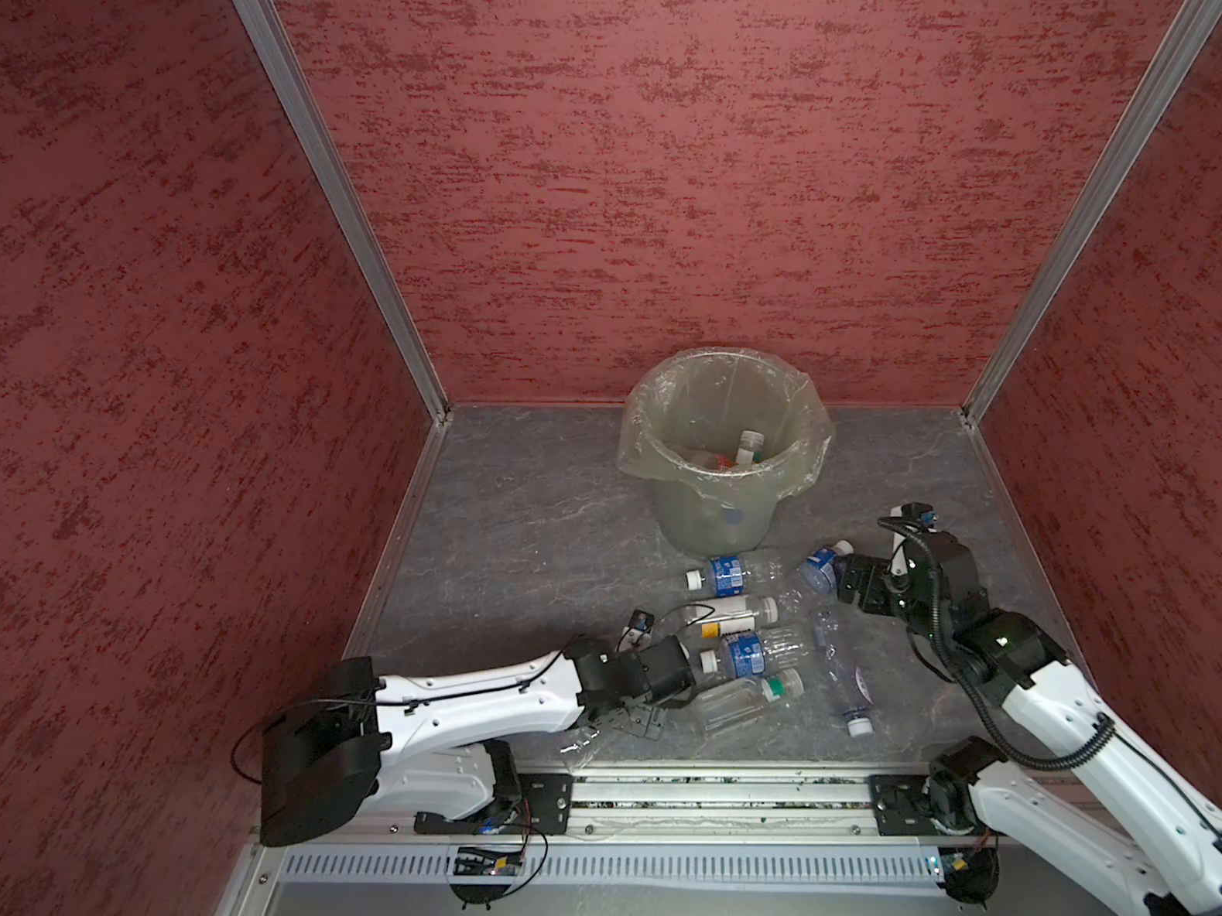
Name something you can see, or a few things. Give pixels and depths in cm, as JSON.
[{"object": "grey mesh waste bin", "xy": [721, 437], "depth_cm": 102.1}, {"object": "white slotted cable duct", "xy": [606, 863], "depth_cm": 72.5}, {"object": "clear plastic bin liner", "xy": [732, 428], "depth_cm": 101.0}, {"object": "tall clear bottle white cap", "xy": [849, 665], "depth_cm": 88.5}, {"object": "aluminium front rail", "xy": [611, 802], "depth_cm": 77.7}]
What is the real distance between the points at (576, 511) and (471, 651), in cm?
30.2
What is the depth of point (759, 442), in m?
1.000
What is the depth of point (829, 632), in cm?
91.3
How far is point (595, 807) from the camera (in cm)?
77.1
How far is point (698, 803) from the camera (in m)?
0.775
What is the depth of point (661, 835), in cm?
74.7
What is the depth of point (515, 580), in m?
0.979
